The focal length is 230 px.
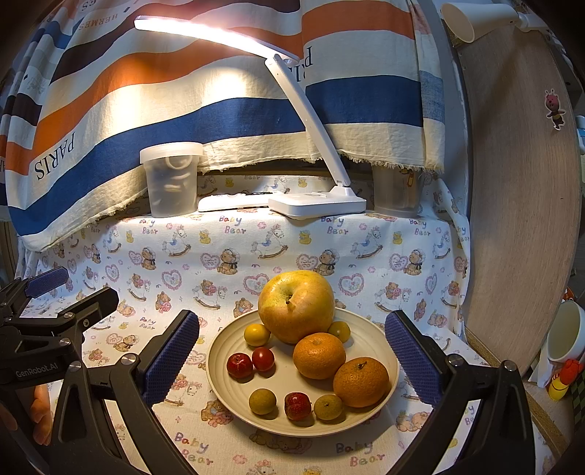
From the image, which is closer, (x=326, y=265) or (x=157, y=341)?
(x=157, y=341)

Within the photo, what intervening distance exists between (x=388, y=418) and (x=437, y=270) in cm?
23.6

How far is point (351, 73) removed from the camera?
213 mm

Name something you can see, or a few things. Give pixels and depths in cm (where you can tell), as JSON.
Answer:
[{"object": "big yellow apple", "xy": [296, 305], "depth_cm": 21.5}, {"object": "cream plate", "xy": [380, 339]}]

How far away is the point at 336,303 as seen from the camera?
308 millimetres

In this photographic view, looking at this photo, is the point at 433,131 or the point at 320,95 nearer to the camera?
the point at 433,131

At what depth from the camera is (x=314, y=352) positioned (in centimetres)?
18.9

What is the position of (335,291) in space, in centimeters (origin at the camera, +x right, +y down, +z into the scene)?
(6.0, 6.2, 30.8)

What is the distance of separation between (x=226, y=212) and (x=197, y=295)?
0.425ft

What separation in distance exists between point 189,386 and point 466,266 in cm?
38.9

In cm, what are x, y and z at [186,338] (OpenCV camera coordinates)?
(-5.0, 4.3, 9.1)

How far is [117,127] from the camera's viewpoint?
22.1 centimetres

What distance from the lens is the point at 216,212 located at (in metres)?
0.30

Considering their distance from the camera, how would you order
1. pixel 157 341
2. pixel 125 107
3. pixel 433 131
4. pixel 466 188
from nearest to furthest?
pixel 157 341
pixel 433 131
pixel 125 107
pixel 466 188

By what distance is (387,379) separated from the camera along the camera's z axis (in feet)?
0.51

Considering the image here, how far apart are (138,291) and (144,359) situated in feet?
1.02

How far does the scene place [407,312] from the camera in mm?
280

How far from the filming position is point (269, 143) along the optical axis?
1.130ft
